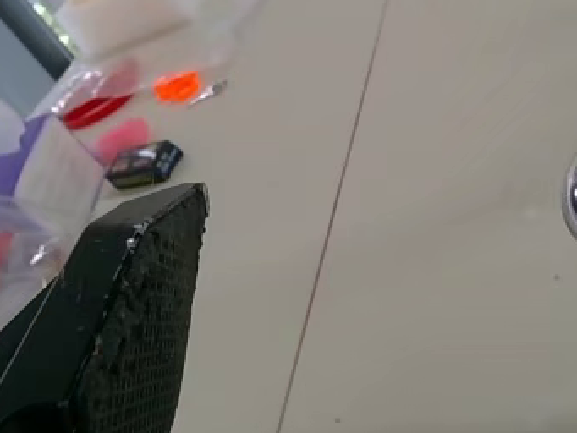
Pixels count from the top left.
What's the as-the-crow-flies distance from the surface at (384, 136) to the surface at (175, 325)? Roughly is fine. About 25 centimeters, straight-line.
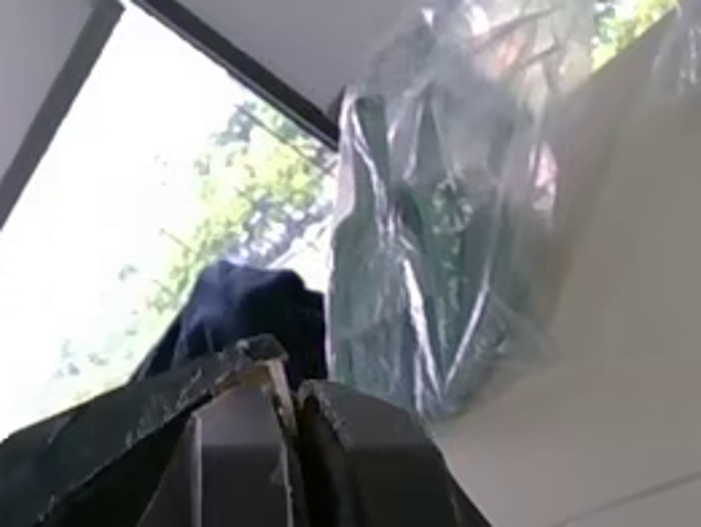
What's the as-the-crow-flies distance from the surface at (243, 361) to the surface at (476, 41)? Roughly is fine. About 54 centimeters, straight-line.
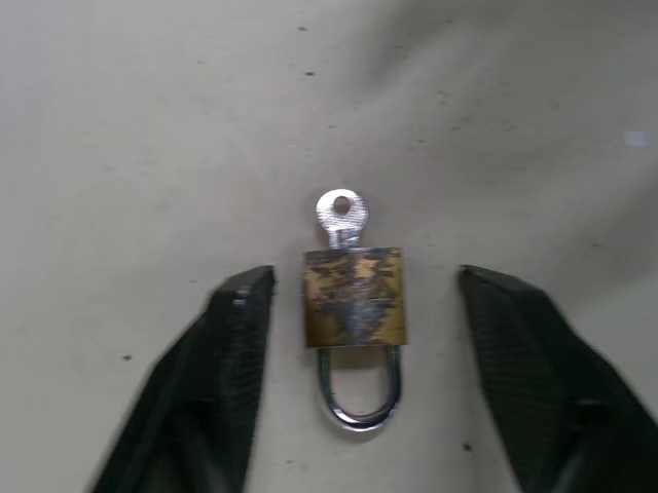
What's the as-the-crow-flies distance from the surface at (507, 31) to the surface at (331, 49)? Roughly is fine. About 5 centimeters, straight-line.
